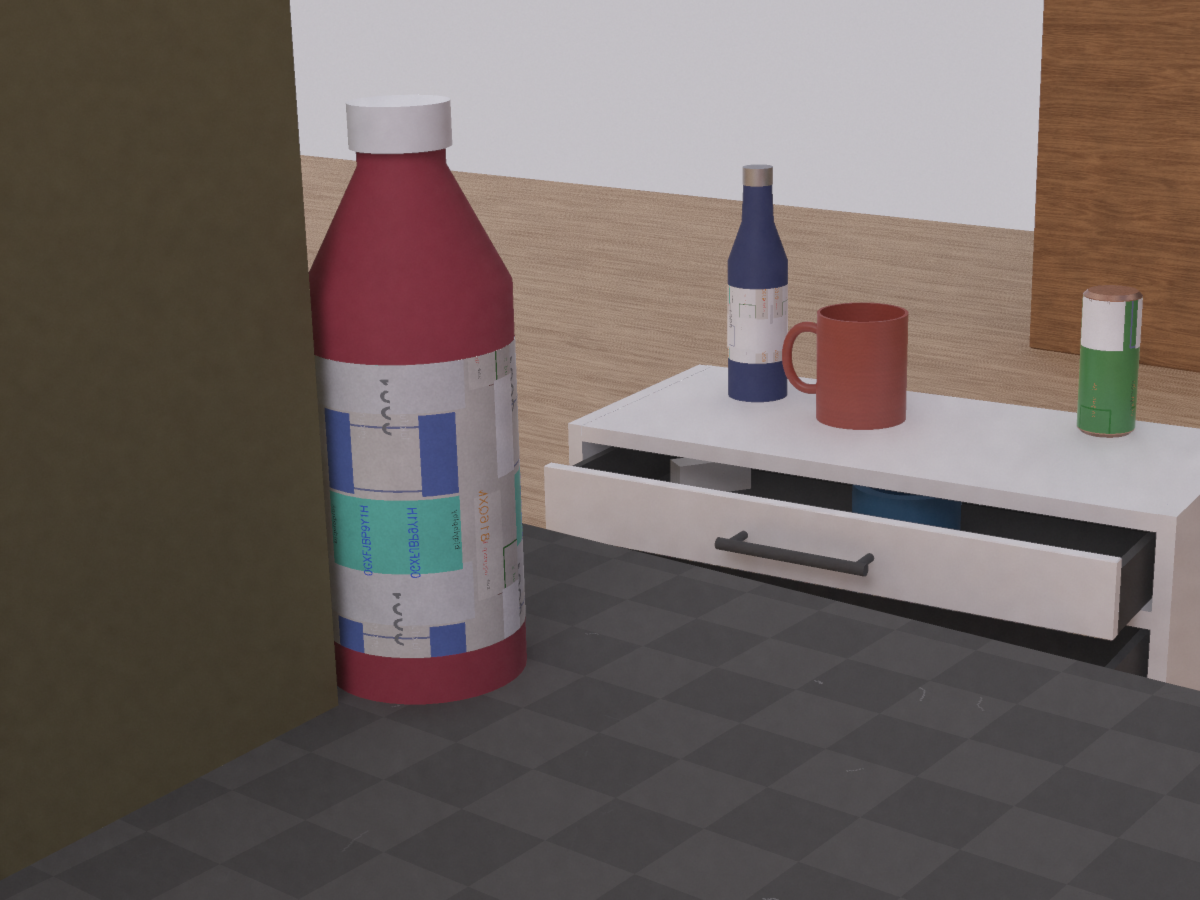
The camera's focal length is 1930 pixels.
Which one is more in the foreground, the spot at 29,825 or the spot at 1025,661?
The spot at 29,825
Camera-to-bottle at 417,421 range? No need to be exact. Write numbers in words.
Fifty-five centimetres
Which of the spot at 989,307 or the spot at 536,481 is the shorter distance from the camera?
The spot at 536,481
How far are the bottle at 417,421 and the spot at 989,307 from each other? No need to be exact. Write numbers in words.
Three hundred eighty-six centimetres
